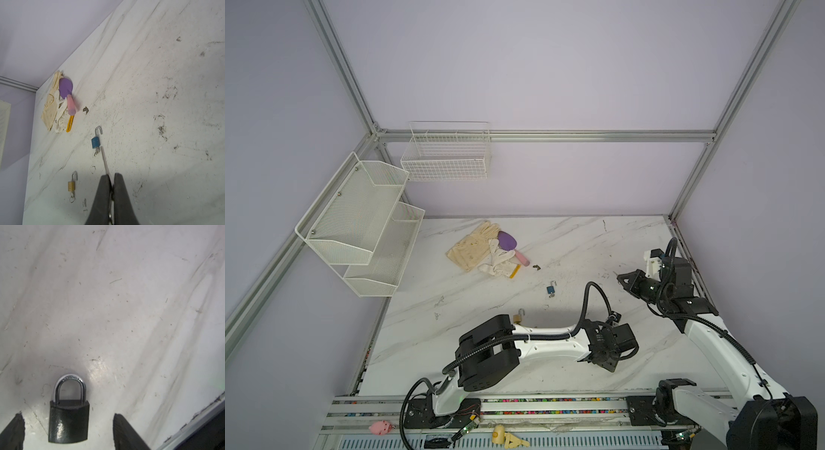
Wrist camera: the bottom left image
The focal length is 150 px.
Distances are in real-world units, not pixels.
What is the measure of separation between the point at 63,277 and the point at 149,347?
3.74 inches

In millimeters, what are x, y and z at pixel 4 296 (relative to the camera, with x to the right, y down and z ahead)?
(-81, -29, 94)

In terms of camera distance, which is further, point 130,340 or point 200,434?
point 200,434

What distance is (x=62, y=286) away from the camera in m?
0.11

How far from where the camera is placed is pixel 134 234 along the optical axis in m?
0.13

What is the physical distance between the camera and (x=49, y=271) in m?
0.11

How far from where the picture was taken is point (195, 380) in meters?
0.17

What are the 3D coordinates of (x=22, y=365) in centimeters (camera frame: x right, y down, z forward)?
(-7.1, 2.1, 10.3)

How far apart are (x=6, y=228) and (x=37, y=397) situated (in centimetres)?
12.3

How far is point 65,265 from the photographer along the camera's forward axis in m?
0.11

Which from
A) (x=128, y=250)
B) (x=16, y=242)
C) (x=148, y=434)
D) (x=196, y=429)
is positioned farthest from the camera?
(x=196, y=429)

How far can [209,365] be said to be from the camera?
6.89 inches

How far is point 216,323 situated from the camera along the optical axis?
0.17 meters

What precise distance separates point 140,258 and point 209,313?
8.3 centimetres

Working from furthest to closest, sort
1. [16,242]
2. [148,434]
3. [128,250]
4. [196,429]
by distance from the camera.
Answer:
1. [196,429]
2. [148,434]
3. [128,250]
4. [16,242]

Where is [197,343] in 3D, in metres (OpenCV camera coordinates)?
(0.075, 0.005, 0.167)

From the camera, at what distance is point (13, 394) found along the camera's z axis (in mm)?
101

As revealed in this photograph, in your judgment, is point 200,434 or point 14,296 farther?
point 200,434

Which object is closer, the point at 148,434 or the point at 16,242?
the point at 16,242

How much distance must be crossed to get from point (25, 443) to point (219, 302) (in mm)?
213

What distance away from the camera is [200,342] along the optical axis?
0.17 meters

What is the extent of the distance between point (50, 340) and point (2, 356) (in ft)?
0.13

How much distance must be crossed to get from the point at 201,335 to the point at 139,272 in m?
0.08
